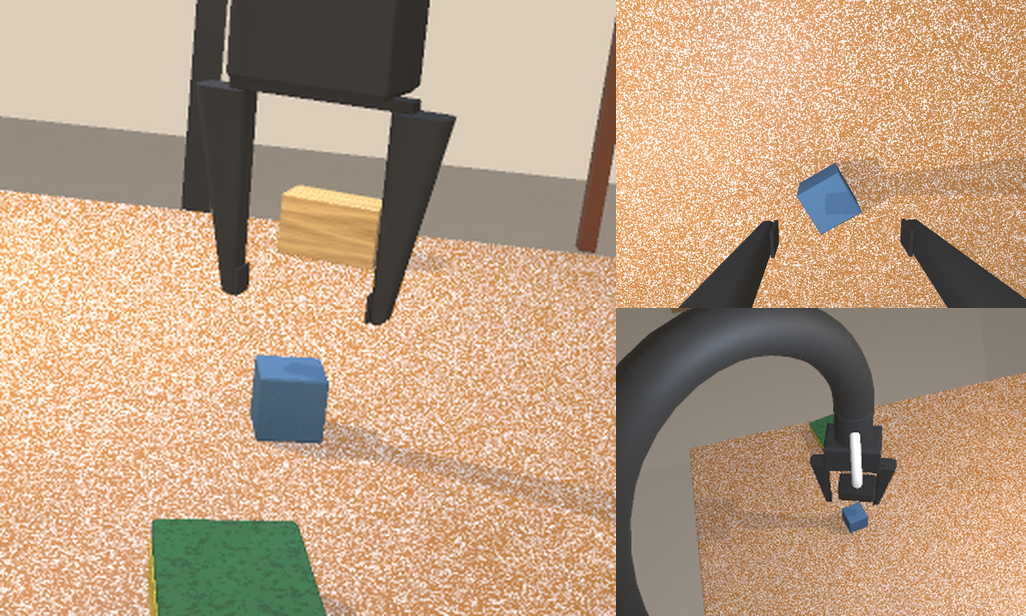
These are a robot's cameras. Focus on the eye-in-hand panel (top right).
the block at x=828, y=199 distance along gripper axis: 3.5 centimeters.
